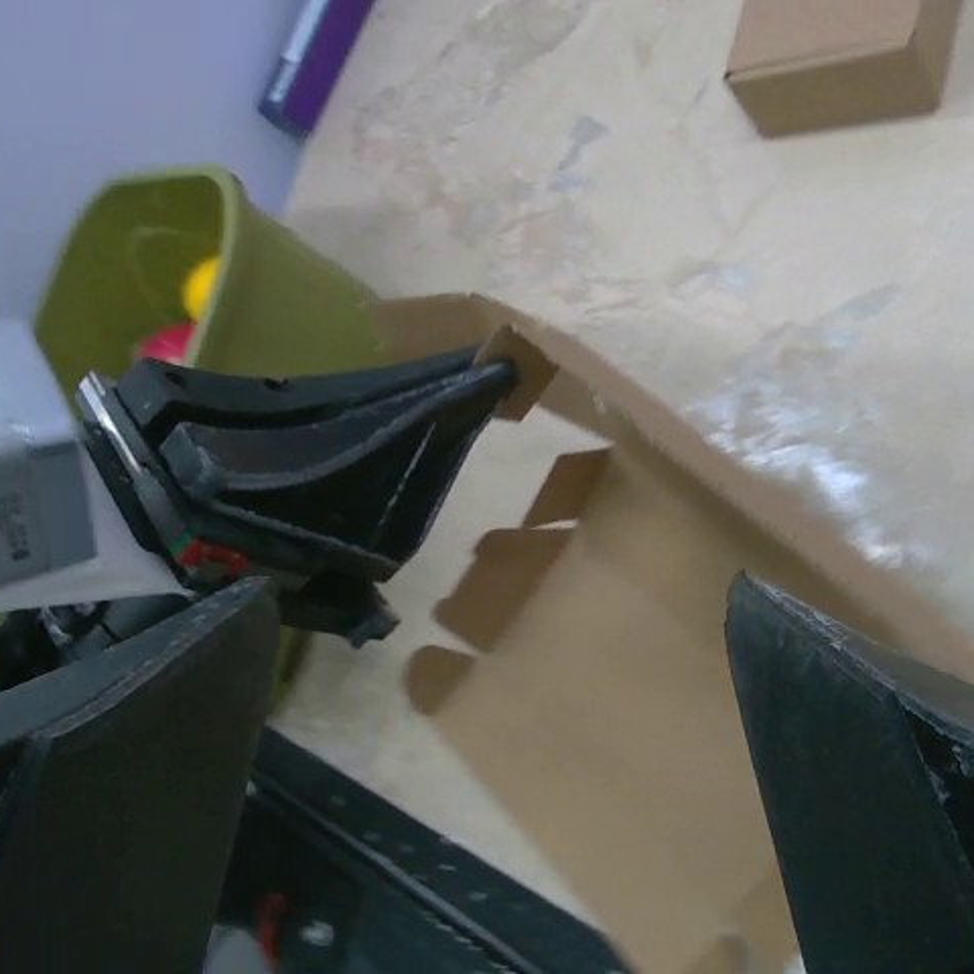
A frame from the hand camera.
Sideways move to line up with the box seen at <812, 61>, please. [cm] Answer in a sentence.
The arm's lateral step to align the jaws with the box seen at <812, 61> is 14.6 centimeters to the right.

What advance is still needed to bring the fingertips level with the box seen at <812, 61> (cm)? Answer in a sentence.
For the fingertips to be even with the box seen at <812, 61>, the arm must advance 31.9 centimeters.

